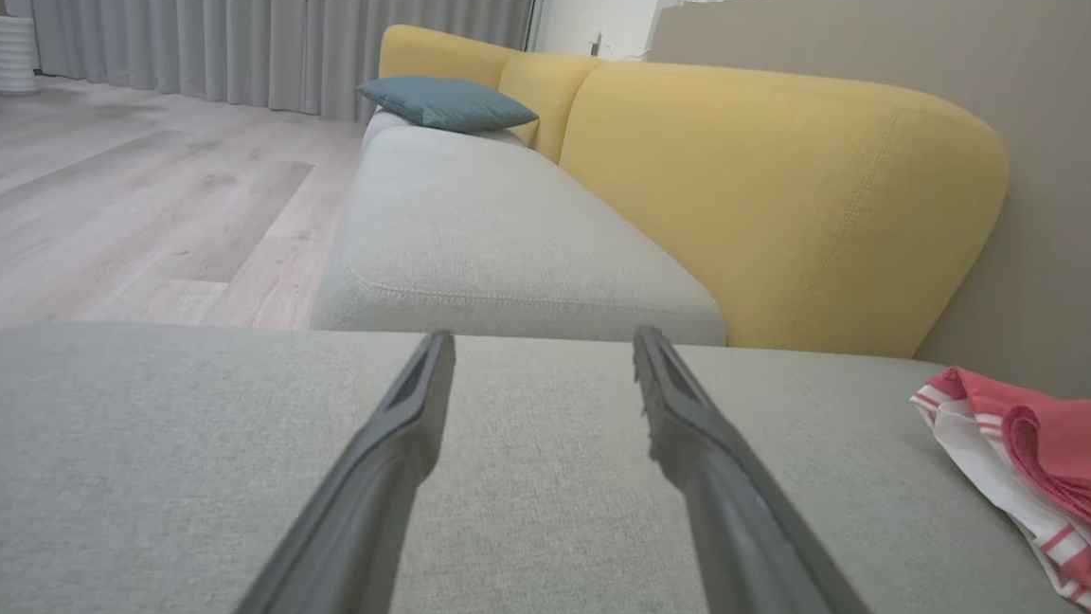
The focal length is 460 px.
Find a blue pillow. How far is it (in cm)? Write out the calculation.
Location: (458, 105)
Edges: (357, 88), (536, 118)
Size in pixels = √((536 − 357)² + (118 − 88)²) = 181 px
True size ≈ 65.3 cm
Depth = focal length × true size ÷ size in pixels = 460 × 65.3 ÷ 181 = 166.0 cm
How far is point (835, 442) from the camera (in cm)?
34.0
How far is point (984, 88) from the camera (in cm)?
68.2
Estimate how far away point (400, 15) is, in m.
3.078
